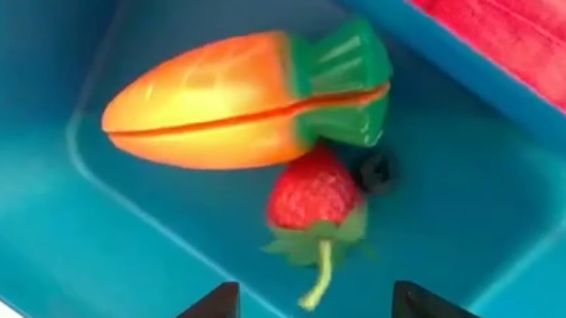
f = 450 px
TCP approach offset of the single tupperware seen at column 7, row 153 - 2.4 in
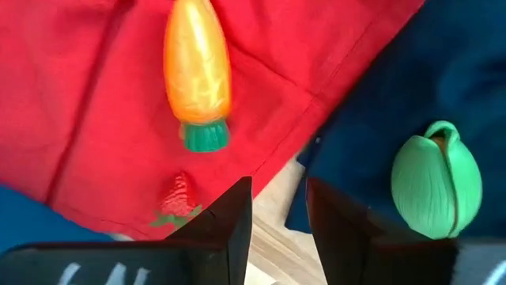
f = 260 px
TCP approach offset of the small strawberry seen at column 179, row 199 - 3.1 in
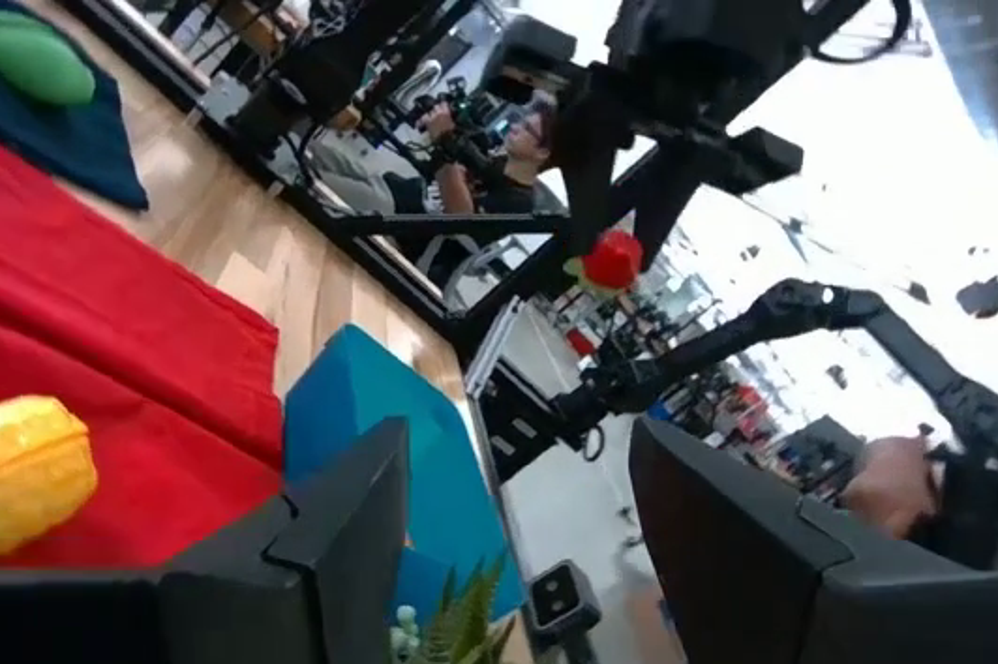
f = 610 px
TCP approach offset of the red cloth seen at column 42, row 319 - 7.0 in
